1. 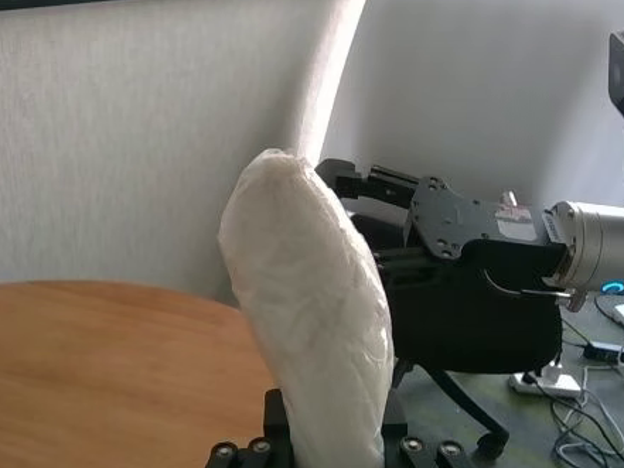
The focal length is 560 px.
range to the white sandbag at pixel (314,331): 144 mm
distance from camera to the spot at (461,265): 356 mm
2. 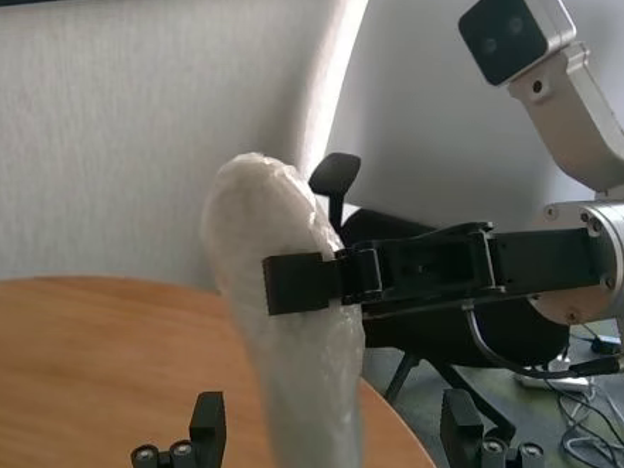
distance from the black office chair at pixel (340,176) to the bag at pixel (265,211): 1068 mm
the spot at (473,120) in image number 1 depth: 1309 mm
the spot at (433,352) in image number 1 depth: 1089 mm
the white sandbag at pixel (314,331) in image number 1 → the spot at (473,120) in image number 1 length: 1257 mm
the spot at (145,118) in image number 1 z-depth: 785 mm
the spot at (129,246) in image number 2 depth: 839 mm
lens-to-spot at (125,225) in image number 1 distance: 819 mm
